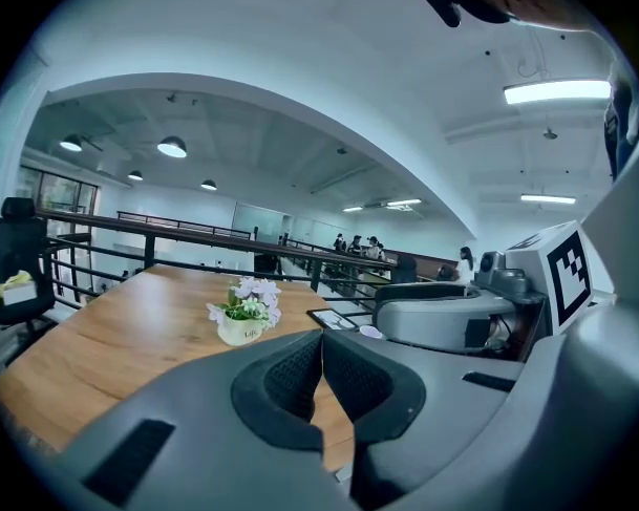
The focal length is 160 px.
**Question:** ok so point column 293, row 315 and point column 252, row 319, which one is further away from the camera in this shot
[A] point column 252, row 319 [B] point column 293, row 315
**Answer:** B

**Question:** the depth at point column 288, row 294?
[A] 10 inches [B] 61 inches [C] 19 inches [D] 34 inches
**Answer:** D

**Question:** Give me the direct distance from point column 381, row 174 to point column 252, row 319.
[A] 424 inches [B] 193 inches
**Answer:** B

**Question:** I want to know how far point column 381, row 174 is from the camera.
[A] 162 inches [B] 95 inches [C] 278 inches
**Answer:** A

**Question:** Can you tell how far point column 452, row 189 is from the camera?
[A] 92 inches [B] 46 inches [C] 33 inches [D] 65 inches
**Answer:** A

